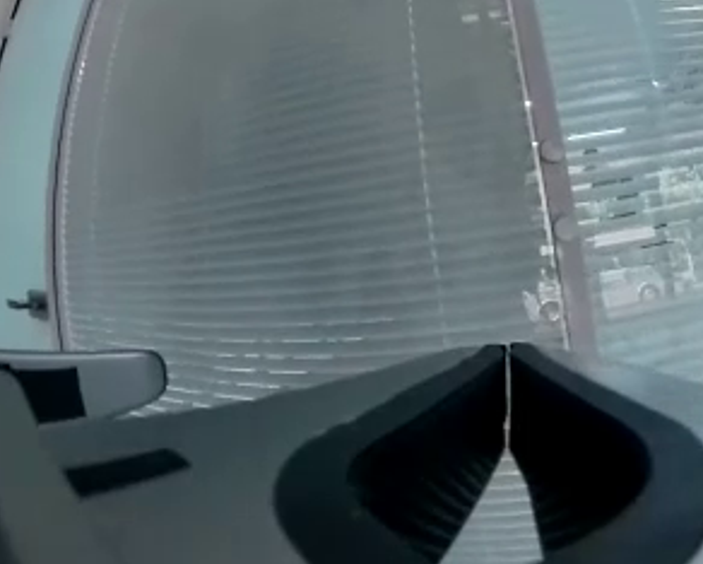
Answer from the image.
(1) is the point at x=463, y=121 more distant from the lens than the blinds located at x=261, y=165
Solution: Nope.
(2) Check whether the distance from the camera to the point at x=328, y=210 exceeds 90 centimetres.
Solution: Nope.
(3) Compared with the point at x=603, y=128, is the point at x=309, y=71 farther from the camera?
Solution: Yep.
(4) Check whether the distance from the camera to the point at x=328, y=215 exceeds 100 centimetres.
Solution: Nope.
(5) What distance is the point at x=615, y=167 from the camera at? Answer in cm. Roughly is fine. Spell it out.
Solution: Thirty-six centimetres.
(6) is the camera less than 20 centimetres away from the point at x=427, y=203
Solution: Nope.
